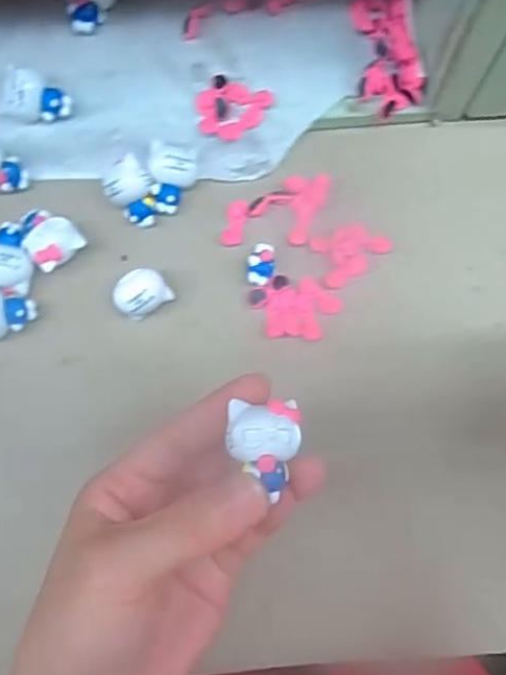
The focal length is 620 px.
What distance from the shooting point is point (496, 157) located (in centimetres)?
33.1

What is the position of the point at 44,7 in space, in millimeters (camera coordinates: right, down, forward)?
(-110, -173, 328)

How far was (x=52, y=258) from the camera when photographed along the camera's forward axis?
309 millimetres

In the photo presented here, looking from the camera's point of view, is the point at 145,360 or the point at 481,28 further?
the point at 145,360

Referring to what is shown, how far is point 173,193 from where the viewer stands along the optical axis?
1.054 ft

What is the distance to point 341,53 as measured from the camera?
0.328 metres

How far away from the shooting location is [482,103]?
0.327 m

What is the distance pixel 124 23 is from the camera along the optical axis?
0.329 meters

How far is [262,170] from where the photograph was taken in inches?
13.11

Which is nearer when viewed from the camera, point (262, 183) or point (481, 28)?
point (481, 28)

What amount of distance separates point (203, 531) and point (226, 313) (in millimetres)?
143

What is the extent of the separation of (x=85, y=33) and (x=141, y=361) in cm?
17.4

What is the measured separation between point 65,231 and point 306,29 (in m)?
0.166

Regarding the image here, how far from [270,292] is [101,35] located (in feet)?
0.533

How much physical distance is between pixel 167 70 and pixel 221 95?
0.109 feet

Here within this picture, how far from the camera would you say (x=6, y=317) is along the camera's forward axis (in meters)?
0.306

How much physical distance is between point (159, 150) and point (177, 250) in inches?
2.02

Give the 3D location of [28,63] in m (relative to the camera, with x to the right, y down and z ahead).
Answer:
(-0.116, -0.142, 0.323)

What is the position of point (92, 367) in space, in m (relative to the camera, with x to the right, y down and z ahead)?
(-0.084, 0.016, 0.322)

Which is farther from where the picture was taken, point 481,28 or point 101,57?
point 101,57

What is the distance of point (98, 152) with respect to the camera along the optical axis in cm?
33.3
